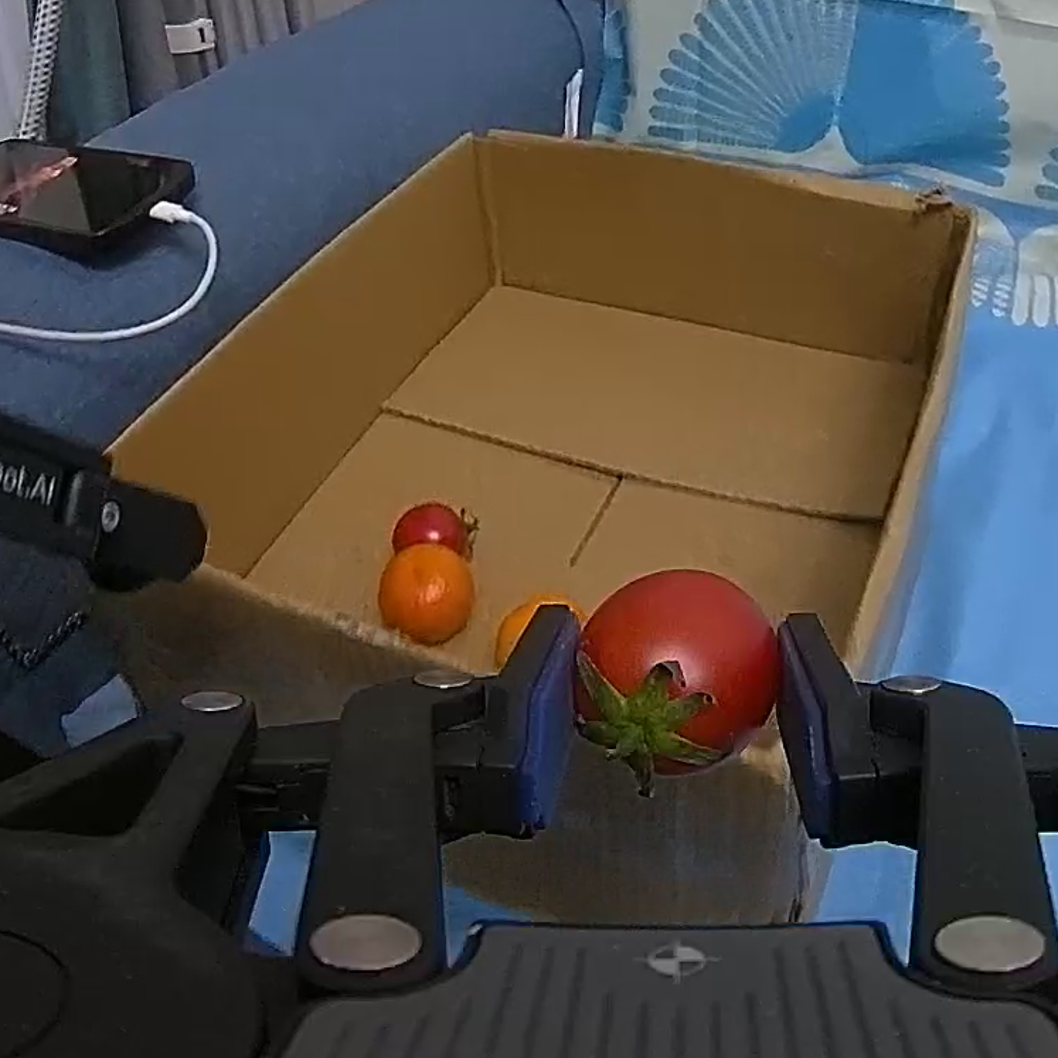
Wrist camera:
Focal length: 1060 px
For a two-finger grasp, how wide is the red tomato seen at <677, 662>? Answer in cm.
2.7 cm
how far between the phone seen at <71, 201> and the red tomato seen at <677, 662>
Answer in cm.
44.4 cm
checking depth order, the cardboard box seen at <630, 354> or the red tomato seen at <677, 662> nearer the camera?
The red tomato
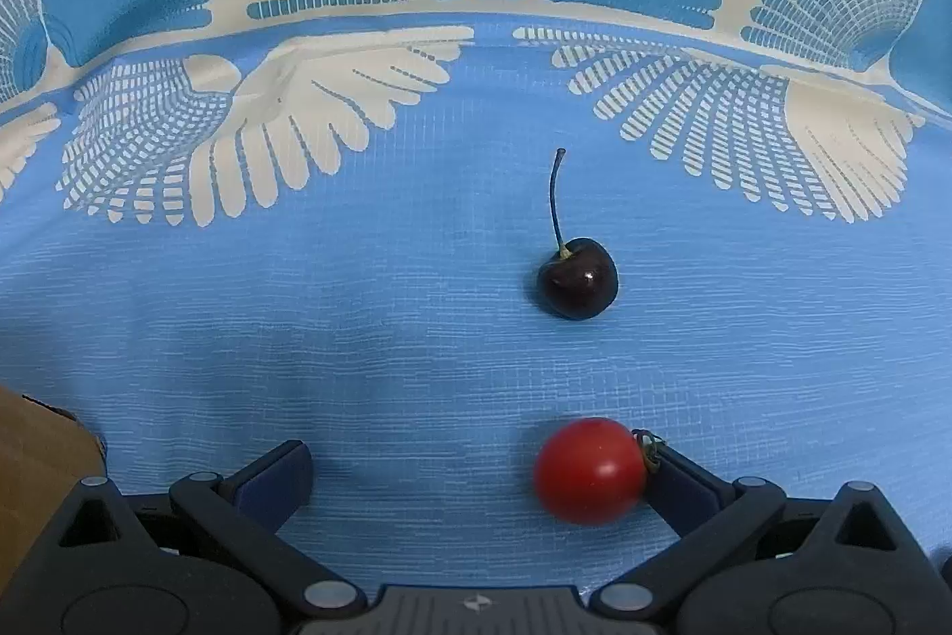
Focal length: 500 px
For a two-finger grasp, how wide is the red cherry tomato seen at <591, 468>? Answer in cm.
3.1 cm
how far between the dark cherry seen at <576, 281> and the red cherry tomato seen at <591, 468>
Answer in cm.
6.1 cm
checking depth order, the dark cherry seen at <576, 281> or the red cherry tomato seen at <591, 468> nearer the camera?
The red cherry tomato
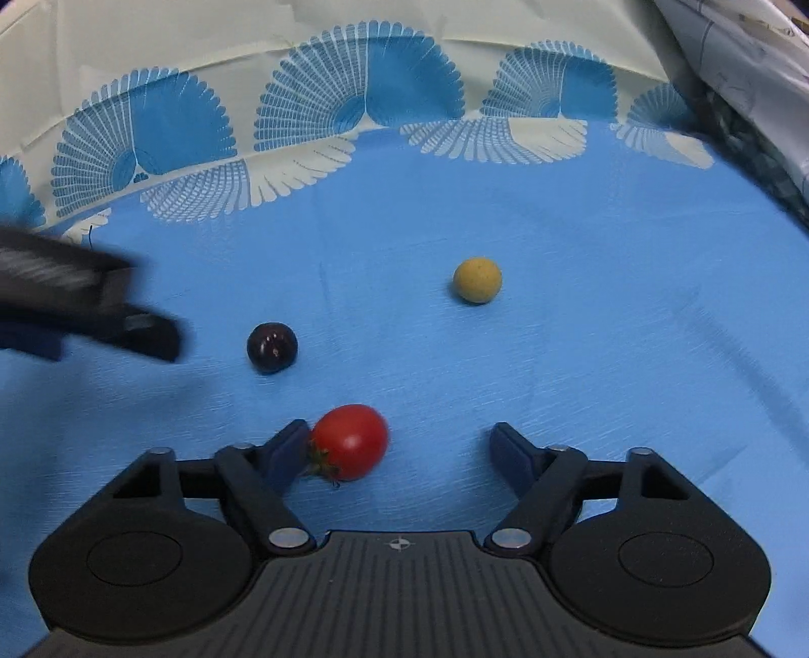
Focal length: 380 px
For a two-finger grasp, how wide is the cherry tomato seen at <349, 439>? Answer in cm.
3.0 cm
